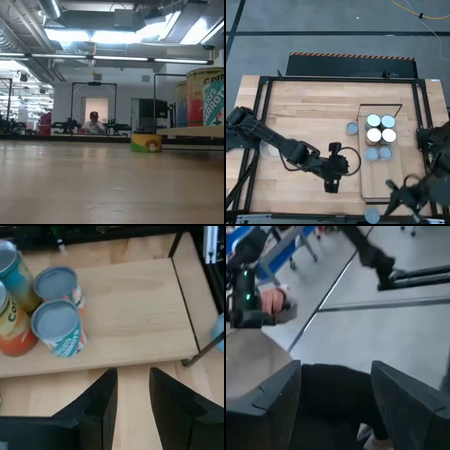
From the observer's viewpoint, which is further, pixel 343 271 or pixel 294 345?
pixel 343 271

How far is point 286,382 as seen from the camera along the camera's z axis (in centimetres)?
7.6

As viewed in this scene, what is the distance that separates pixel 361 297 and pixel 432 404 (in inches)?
90.95

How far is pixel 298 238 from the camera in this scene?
11.016 ft

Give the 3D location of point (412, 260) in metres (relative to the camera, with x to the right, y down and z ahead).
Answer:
(0.823, -0.867, 2.337)

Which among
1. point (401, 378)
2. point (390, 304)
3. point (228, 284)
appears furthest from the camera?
point (390, 304)

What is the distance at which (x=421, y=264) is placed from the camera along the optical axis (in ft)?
7.255

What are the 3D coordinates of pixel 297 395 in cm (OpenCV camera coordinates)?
(-2.0, 2.7, 9.5)

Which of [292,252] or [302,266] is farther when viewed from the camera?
[302,266]

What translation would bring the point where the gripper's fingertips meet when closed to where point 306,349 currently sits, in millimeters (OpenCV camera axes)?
(-333, 102, 1984)

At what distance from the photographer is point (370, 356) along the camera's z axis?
5.483 ft

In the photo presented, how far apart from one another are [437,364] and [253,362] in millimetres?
1219

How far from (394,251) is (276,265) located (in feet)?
5.536

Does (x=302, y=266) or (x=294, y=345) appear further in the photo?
(x=302, y=266)

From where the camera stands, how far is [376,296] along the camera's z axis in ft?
7.230

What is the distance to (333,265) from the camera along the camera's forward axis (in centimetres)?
328.0

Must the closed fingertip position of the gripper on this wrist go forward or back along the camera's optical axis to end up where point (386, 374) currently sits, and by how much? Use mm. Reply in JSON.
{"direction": "back", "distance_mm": 19}

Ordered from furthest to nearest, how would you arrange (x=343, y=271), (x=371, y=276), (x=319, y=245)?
(x=319, y=245), (x=343, y=271), (x=371, y=276)

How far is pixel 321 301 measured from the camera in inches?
104.88

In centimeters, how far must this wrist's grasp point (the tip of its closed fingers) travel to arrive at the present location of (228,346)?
51.8

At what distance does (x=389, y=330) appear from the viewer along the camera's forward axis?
5.824ft

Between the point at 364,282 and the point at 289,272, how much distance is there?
1878 mm

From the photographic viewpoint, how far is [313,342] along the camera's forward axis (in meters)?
2.129

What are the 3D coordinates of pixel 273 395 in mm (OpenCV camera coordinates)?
(-22, 19, 66)

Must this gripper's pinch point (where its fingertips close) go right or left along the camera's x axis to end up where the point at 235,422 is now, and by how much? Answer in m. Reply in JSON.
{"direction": "left", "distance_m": 0.020}

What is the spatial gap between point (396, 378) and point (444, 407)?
0.024 m

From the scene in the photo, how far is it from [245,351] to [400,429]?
1.823ft
